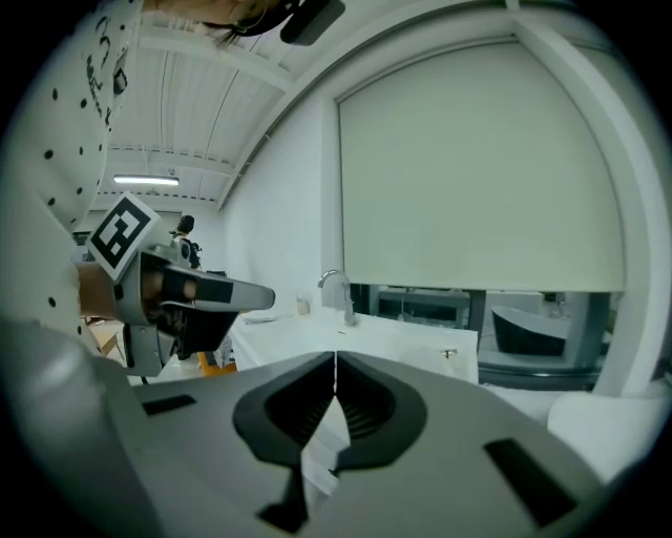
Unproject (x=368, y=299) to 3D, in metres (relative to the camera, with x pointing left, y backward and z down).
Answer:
(-0.252, -1.254, 0.235)

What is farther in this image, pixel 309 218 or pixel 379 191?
pixel 309 218

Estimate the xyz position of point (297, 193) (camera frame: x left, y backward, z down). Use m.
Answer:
(0.287, -1.081, -0.566)

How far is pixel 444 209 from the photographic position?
618mm

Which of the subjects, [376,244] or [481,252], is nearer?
[481,252]

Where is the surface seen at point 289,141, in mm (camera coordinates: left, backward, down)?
(439, -1195, -1198)

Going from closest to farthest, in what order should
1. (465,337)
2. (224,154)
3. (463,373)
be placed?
(463,373), (465,337), (224,154)

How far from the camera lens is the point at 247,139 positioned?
64.00 inches

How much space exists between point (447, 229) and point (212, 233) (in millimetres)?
4402

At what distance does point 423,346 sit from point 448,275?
1.158ft

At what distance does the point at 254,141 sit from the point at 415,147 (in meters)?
1.934

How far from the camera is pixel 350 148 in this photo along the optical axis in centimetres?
95.4

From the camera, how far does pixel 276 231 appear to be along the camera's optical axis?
50.96 inches

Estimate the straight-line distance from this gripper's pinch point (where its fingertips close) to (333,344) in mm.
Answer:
533

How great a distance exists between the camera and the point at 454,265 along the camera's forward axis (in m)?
0.608

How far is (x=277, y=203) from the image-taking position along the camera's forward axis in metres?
1.287

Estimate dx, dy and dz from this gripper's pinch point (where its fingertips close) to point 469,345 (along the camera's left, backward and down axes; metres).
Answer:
(-0.424, -0.278, 0.180)

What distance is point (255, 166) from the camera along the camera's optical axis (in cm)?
176.5

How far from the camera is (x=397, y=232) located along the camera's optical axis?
2.573 feet

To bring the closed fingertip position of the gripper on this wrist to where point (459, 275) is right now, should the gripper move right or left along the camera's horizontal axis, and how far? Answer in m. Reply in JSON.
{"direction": "right", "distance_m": 0.543}

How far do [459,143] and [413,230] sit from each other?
0.505 metres

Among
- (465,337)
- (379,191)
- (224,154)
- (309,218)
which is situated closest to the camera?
(465,337)

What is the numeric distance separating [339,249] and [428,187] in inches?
24.82

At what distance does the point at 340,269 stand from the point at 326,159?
758 mm

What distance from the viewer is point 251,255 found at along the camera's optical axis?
69.06 inches

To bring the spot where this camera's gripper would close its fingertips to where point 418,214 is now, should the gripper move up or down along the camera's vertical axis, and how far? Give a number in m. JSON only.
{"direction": "up", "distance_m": 0.327}

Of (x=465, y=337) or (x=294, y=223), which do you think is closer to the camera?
(x=465, y=337)
